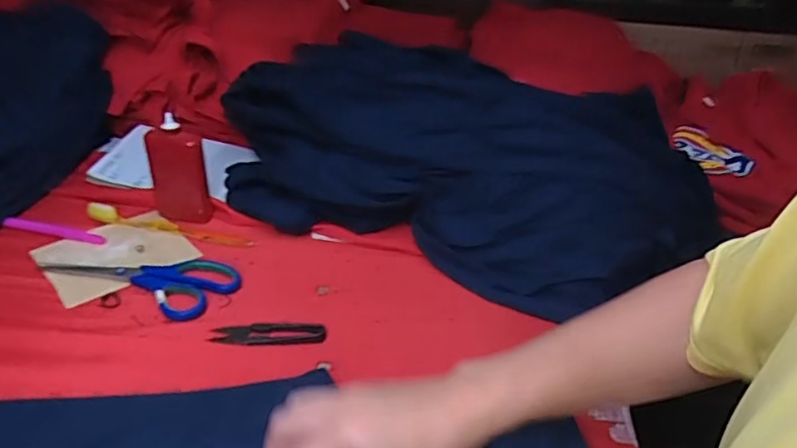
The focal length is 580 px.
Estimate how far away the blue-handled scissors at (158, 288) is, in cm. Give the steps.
Opposite edges: (46, 273), (232, 266)
Actual size across the line of sight ≈ 17.9 cm
Size in the image = √((232 − 46)² + (273 − 266)²) = 186 px
Distance = focal length × actual size ÷ size in the image = 580 × 17.9 ÷ 186 = 55.8 cm
